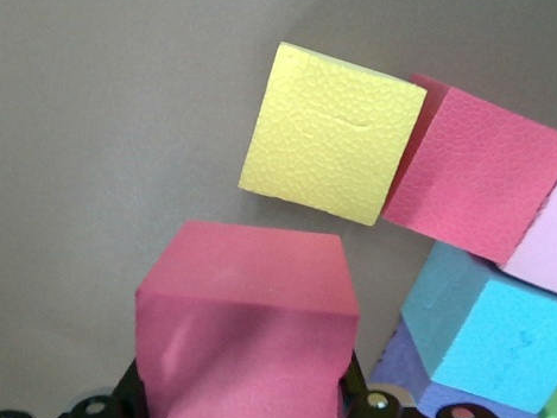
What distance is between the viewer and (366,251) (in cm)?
26.6

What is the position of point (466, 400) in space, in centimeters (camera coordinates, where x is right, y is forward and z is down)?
(9.1, 22.5, 9.3)

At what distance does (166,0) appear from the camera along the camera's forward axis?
21.9 cm

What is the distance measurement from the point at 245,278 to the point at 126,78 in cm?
15.0

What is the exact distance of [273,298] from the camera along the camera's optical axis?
123 millimetres

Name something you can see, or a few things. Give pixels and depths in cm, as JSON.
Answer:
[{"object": "red cube", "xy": [246, 347], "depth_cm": 12.3}]

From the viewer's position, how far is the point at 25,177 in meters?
0.254

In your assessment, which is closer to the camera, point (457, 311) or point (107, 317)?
point (457, 311)

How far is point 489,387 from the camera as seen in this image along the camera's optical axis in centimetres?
22.1

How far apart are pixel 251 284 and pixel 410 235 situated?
156 mm

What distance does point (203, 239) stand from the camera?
0.508ft

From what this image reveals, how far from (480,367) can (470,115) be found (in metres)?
0.119

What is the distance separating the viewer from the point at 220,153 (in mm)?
246

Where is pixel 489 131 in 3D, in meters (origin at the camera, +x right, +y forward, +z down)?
(0.082, 0.177, -0.030)

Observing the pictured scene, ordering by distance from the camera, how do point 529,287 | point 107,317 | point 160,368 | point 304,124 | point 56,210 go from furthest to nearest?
point 107,317 > point 56,210 > point 529,287 > point 304,124 > point 160,368

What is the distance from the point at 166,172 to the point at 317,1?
118mm

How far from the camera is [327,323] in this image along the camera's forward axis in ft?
0.399

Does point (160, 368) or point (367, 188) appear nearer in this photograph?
point (160, 368)
